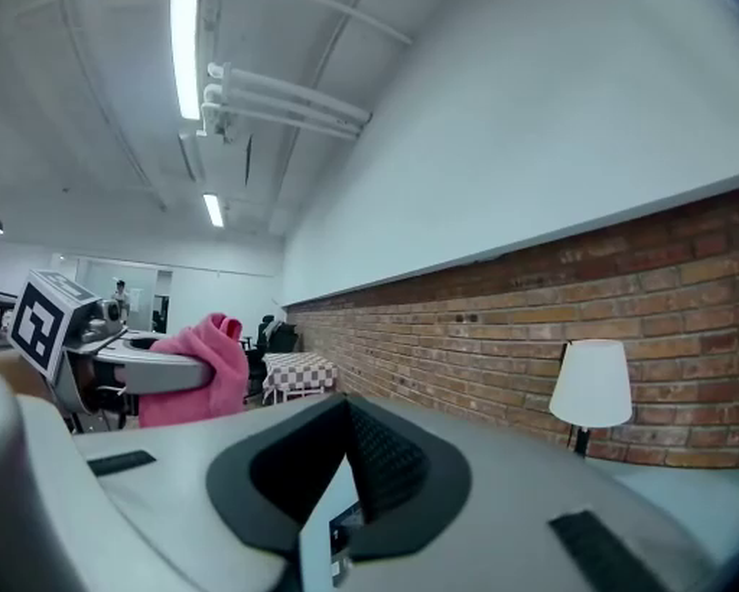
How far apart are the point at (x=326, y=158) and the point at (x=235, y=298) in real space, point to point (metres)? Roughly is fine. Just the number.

3.2

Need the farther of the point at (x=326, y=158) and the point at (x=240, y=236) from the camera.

point at (x=240, y=236)

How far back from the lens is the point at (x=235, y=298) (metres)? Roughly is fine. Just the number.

3.9

